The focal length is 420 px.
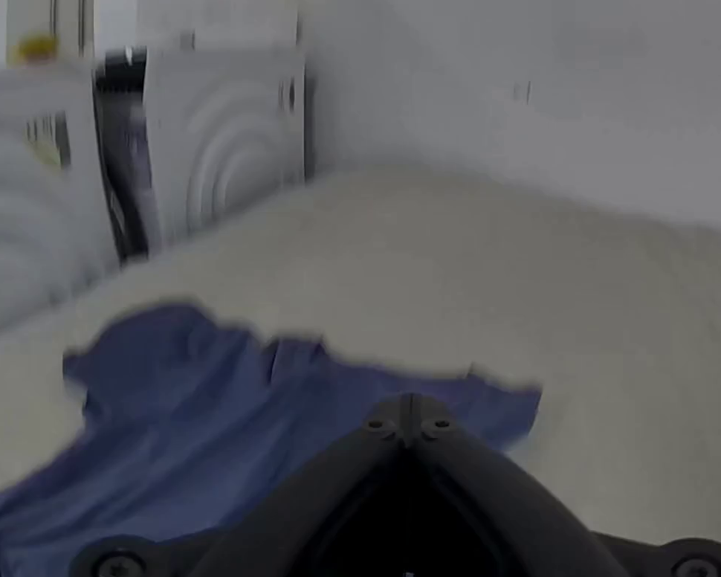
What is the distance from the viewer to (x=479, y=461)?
0.080 meters

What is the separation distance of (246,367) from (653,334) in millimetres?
481

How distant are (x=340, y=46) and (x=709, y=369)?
1.168 m

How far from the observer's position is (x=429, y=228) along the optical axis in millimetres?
732

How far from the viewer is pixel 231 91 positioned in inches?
31.80

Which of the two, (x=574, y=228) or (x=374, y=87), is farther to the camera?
(x=374, y=87)

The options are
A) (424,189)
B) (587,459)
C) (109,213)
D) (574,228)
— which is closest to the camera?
(587,459)

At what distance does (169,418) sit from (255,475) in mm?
98

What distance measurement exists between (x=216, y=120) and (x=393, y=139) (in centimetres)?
53.8

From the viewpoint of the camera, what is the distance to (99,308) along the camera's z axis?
47.8 cm

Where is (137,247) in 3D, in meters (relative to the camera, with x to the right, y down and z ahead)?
(-0.436, -0.064, 0.757)

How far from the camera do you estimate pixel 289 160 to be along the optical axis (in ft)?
3.601

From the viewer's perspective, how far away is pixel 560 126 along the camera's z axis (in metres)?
0.937

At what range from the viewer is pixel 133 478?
287 mm

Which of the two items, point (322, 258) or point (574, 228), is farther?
point (574, 228)

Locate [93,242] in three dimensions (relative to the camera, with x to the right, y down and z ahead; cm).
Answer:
(-43.3, -5.6, 59.9)

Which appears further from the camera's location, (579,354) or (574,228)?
(574,228)

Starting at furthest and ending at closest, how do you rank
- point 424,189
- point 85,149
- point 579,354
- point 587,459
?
1. point 424,189
2. point 85,149
3. point 579,354
4. point 587,459

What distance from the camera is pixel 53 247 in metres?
0.530

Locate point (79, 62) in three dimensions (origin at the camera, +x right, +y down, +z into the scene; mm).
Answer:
(-425, -303, 470)

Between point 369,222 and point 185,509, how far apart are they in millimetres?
574

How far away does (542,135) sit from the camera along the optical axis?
96.6cm

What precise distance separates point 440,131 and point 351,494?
113.0 centimetres
